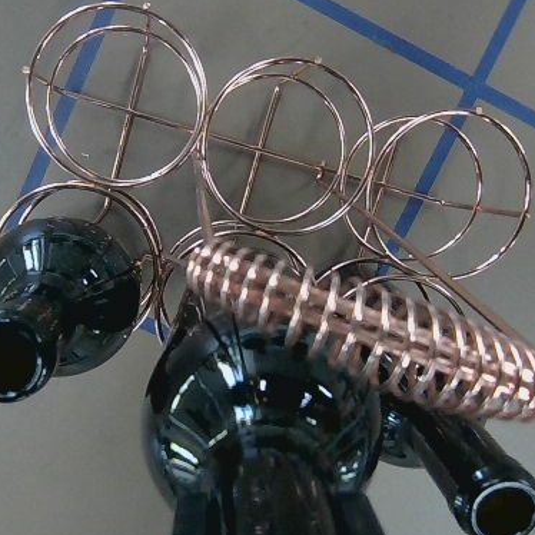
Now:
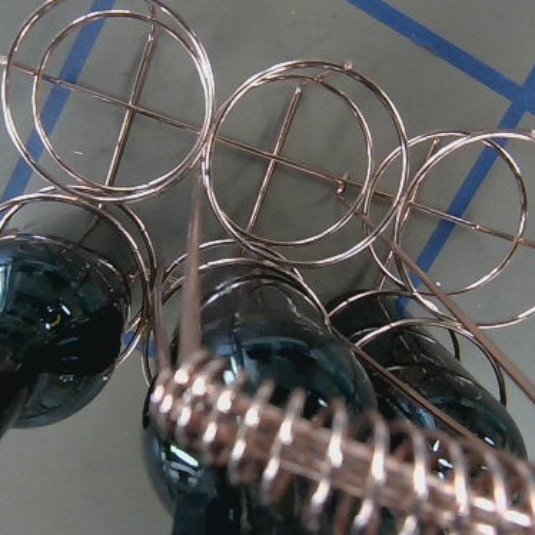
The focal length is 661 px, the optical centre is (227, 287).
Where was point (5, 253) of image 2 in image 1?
[36, 229]
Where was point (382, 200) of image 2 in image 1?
[356, 182]
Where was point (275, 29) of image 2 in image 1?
[253, 37]
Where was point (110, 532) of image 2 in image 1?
[129, 502]
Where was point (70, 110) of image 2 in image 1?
[76, 118]
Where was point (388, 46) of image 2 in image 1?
[353, 47]
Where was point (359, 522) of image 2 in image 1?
moved
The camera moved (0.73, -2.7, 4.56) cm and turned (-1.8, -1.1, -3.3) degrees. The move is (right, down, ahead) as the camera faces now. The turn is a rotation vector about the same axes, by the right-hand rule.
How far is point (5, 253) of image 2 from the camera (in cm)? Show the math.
Same point in image 1: (36, 229)
Lens distortion: small
With the camera's turn undone = (36, 229) rotated by (1.8, 1.1, 3.3) degrees = (53, 198)
Shift in y = 198 - 253 = -55 px
Pixels from centre = 198 - 287 = -89 px
Depth = (focal length * move down - pixels from centre * move ahead) / shift = (661 * (-2.7) - (-89) * 4.56) / (-55) = (-1784.7 - (-405.84)) / (-55) = -1378.86 / (-55) = 25.1 cm
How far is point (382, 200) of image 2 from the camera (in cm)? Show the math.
Same point in image 1: (356, 182)
Lens distortion: small
With the camera's turn undone = (356, 182) rotated by (1.8, 1.1, 3.3) degrees = (376, 168)
Shift in y = 168 - 200 = -32 px
Pixels from centre = 168 - 287 = -119 px
Depth = (focal length * move down - pixels from centre * move ahead) / shift = (661 * (-2.7) - (-119) * 4.56) / (-32) = (-1784.7 - (-542.64)) / (-32) = -1242.06 / (-32) = 38.8 cm
